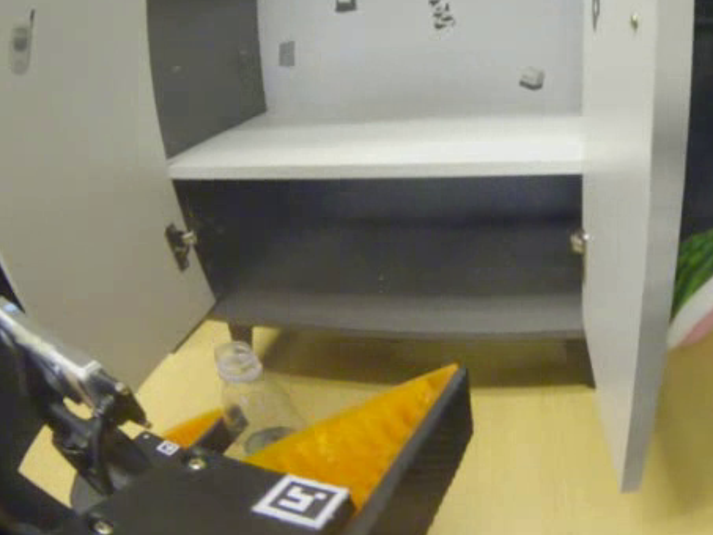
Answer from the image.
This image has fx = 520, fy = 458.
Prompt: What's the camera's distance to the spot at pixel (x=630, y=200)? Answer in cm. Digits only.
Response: 21

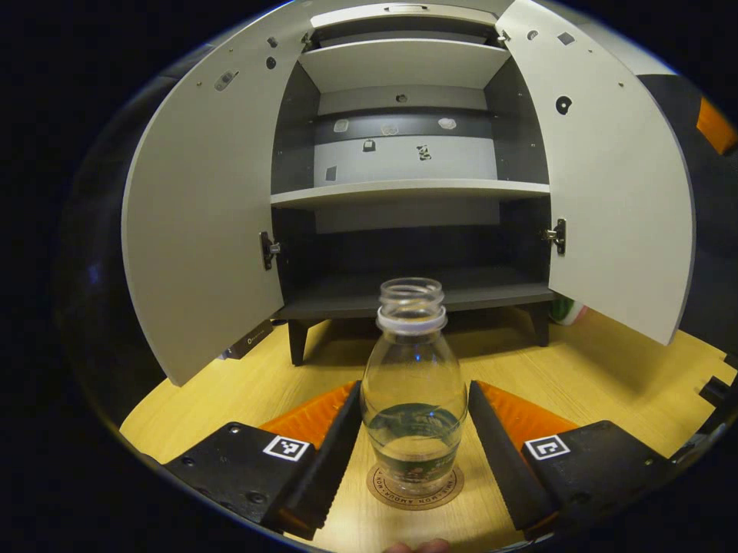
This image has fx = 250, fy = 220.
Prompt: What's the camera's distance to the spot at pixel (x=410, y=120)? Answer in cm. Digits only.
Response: 54

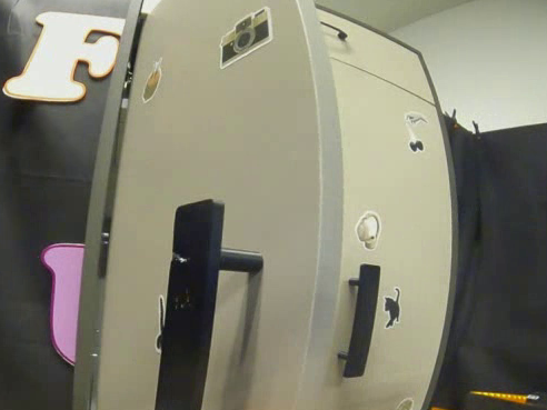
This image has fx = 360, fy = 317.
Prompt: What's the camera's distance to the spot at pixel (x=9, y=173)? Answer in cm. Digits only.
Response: 52

